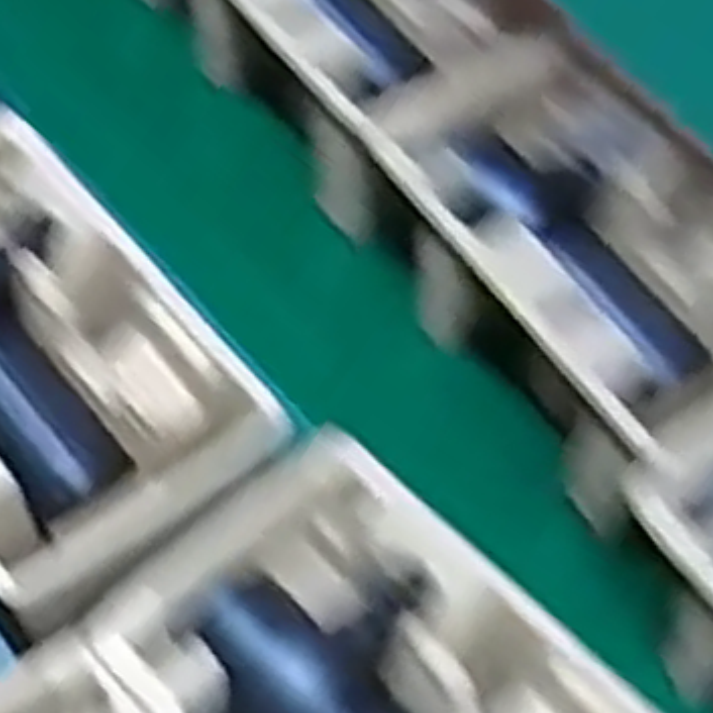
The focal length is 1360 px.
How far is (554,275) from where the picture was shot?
0.641 meters

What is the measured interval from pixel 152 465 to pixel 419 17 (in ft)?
1.034

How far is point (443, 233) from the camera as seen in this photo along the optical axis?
660 millimetres

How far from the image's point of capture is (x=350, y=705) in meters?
0.545

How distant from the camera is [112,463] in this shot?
0.606m

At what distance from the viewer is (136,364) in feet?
2.058

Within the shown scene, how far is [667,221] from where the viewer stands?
27.03 inches

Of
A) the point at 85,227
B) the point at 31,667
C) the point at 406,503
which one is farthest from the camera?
the point at 85,227

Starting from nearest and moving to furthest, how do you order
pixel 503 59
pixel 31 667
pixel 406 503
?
pixel 31 667 → pixel 406 503 → pixel 503 59

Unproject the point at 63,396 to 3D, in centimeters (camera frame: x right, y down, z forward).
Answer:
(-13.4, 1.8, 61.6)

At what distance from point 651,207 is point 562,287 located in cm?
8.4

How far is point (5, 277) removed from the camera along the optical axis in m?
0.638

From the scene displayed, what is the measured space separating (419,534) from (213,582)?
91 millimetres

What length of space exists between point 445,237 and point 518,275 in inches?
1.68

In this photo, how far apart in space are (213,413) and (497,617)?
154mm

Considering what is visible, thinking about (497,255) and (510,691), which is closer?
(510,691)

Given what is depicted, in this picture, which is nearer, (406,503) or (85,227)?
(406,503)

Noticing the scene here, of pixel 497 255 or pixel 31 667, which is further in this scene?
pixel 497 255

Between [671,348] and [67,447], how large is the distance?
0.292m

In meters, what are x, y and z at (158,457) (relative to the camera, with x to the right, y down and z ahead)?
(-0.088, 0.045, 0.598)

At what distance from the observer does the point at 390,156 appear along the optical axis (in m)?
0.675

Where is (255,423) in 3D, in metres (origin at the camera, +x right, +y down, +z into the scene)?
(-0.044, 0.029, 0.585)

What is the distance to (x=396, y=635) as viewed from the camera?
537mm
